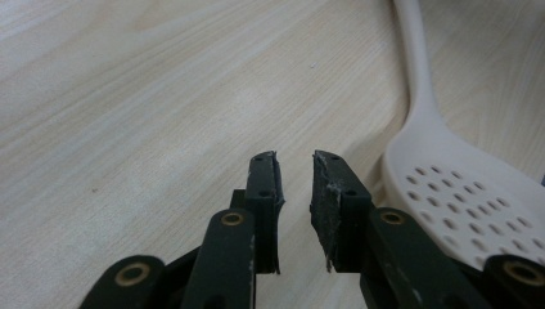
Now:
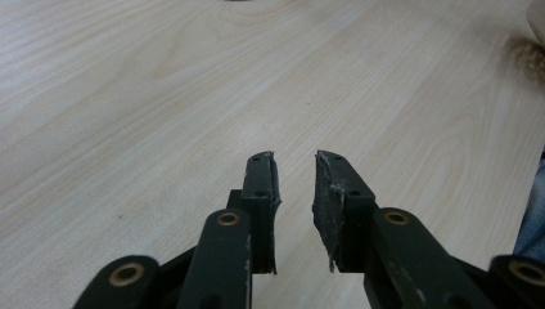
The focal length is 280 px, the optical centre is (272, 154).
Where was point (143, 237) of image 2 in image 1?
[121, 214]
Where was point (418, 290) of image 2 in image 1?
on the gripper
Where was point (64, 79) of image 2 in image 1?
[25, 25]
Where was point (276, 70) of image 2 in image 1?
[278, 26]
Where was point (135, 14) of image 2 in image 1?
out of view
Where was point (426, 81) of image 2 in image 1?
[443, 48]
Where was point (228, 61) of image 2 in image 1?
[222, 13]
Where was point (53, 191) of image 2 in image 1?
[14, 159]
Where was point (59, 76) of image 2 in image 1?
[18, 22]
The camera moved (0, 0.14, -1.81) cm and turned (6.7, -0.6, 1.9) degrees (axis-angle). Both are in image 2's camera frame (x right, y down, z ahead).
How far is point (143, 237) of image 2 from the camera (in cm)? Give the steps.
Same point in image 1: (121, 214)
Lens distortion: small
With the camera's turn undone = (121, 214) rotated by (-6.7, 0.6, -1.9) degrees = (122, 254)
Shift in x = 122 - 143 = -21 px
Pixels from centre = 122 - 272 = -150 px
Depth = (focal length × move right - pixels from centre × move ahead) / shift = (280 × 0 - (-150) × (-1.81)) / (-21) = (0 - 271.5) / (-21) = -271.5 / (-21) = 12.9 cm
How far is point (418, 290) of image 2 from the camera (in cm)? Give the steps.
Same point in image 1: it moves with the camera, so can't triangulate
Depth ≈ 4.9 cm
